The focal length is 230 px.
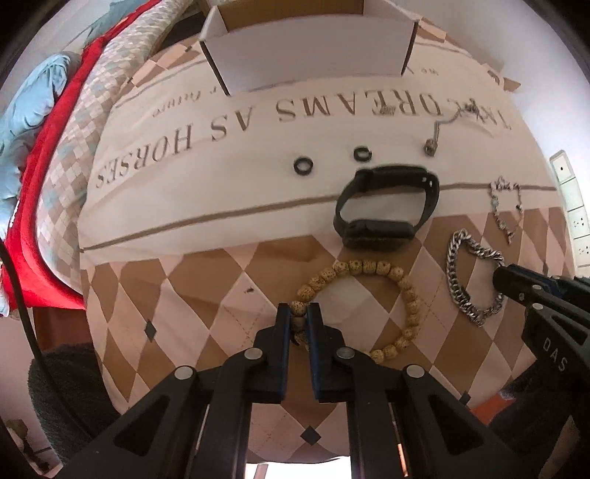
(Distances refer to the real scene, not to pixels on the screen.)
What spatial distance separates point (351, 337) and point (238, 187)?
0.421ft

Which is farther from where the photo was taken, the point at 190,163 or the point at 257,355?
the point at 190,163

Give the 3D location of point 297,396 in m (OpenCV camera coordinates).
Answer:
(0.001, 0.098, 0.128)

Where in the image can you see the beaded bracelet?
(369, 267)

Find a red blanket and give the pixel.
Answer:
(35, 178)

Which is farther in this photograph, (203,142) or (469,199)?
(203,142)

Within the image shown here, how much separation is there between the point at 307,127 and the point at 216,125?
81 millimetres

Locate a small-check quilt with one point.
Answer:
(107, 96)

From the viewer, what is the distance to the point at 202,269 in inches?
5.84

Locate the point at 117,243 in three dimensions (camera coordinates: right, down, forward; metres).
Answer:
(-0.167, -0.007, 0.162)

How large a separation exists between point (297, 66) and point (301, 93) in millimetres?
28

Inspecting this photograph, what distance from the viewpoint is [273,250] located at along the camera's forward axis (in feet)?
0.477

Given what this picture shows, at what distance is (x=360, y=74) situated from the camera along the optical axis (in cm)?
16.3

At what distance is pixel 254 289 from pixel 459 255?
0.145 m

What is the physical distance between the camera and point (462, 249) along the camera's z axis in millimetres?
132

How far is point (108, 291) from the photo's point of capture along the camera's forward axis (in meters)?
0.156

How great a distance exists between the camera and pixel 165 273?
0.151 m

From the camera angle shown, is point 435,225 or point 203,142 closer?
point 435,225

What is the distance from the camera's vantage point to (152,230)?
0.158 meters

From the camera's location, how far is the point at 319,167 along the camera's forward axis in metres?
0.152
